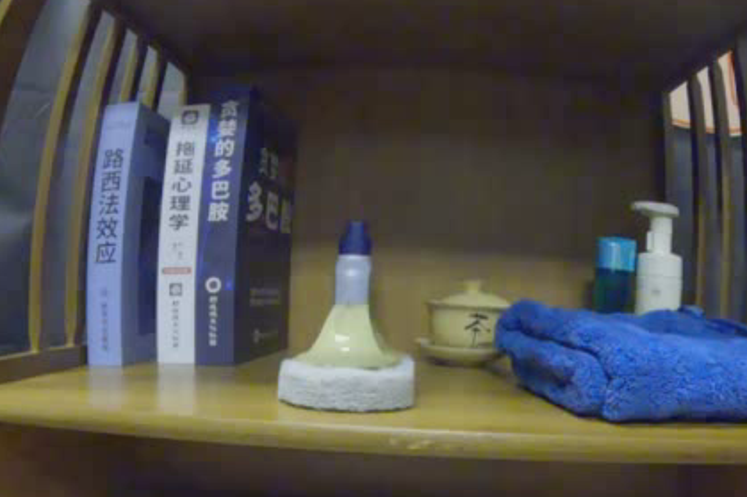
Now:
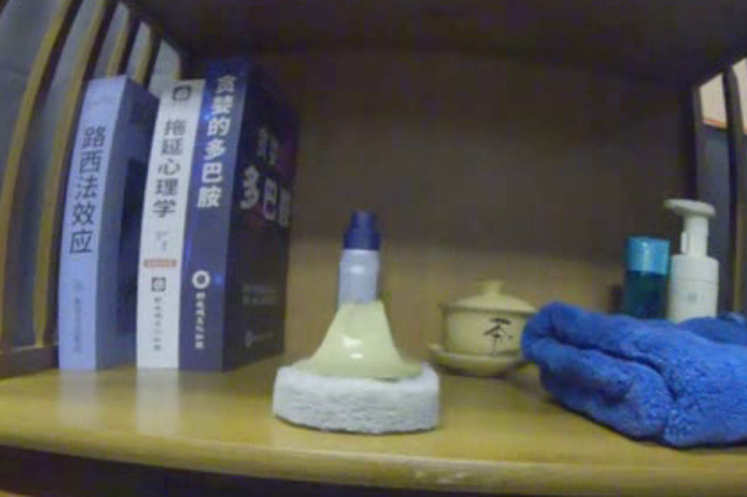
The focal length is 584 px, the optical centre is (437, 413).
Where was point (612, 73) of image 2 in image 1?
[586, 83]
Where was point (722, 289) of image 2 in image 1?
[685, 283]
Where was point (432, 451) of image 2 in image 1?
[407, 424]
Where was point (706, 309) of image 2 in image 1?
[669, 302]
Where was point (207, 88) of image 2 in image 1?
[213, 112]
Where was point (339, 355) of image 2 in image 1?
[331, 349]
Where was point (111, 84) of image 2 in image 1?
[126, 109]
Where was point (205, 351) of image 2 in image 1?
[218, 348]
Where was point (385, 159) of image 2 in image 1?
[377, 169]
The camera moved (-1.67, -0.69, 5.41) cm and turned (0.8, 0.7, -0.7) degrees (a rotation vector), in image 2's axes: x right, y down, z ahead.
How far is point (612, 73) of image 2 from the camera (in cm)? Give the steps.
Match in image 1: (586, 83)
Lens distortion: too large to triangulate
Estimated depth ≈ 47.7 cm
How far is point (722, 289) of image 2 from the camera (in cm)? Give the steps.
Match in image 1: (685, 283)
Lens distortion: too large to triangulate
Estimated depth ≈ 45.2 cm
